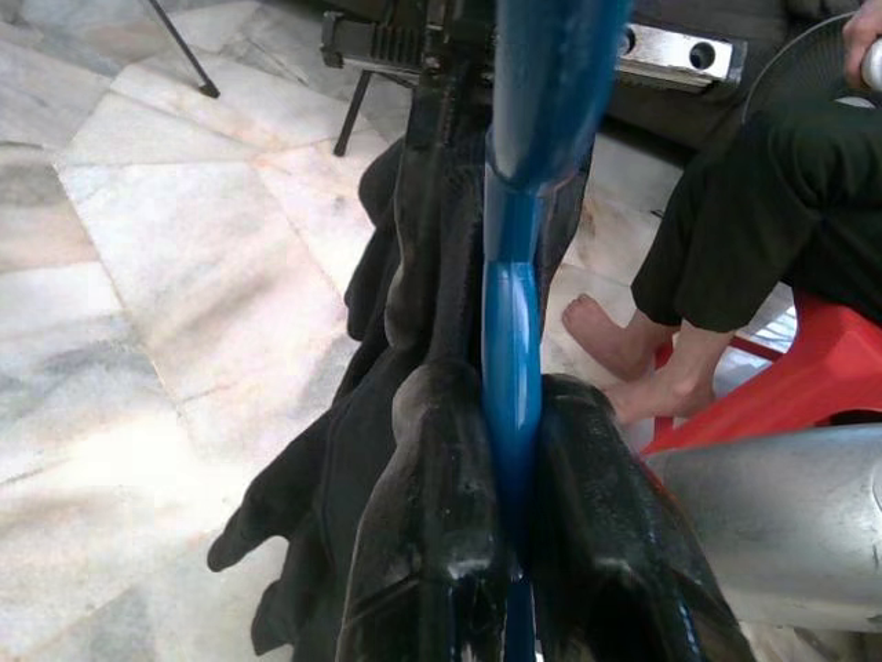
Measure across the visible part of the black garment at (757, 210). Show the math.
True size ≈ 24.0 cm
Edges: (757, 116), (757, 309)
Size in pixels = 309 - 116 = 193 px
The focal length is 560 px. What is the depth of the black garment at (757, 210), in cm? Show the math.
Depth = focal length × true size / size in pixels = 560 × 24.0 / 193 = 69.6 cm
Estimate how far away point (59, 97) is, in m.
1.075
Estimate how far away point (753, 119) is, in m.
0.662
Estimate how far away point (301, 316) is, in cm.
94.9
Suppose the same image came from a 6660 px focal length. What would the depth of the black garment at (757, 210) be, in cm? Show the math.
Depth = focal length × true size / size in pixels = 6660 × 24.0 / 193 = 828.2 cm
